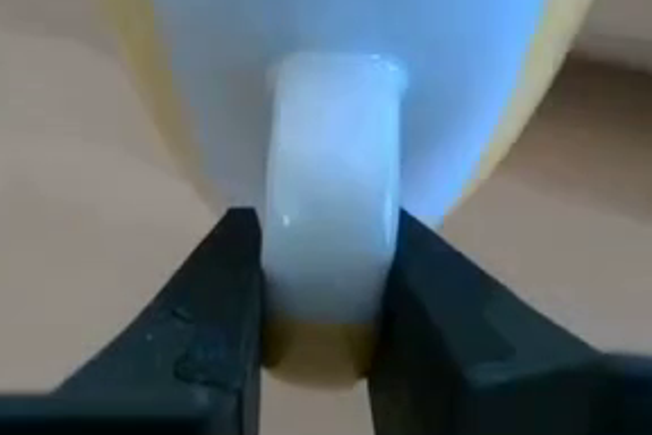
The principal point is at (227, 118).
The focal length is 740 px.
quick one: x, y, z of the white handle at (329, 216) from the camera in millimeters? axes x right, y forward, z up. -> [12, 86, -12]
